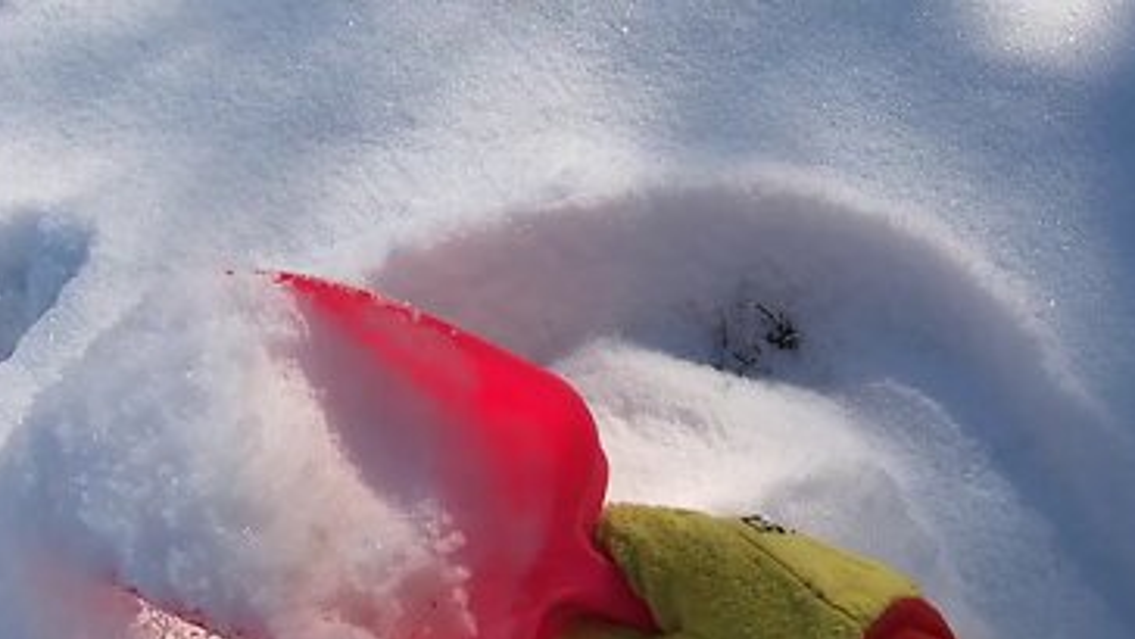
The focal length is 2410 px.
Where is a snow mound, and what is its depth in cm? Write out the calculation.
Location: (216, 494)
Edges: (29, 419), (472, 624)
Span in the image = √((472 - 29)² + (624 - 419)²) = 488 px
Physical span ≈ 18.6 cm
Distance = focal length · physical span / span in the image = 2410 · 18.6 / 488 = 91.9 cm
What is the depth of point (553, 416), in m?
0.96
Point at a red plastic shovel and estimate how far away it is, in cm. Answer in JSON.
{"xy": [478, 481], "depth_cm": 96.2}
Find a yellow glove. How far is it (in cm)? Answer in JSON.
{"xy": [734, 637], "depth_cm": 90.3}
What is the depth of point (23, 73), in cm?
111.2
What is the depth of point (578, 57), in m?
1.11
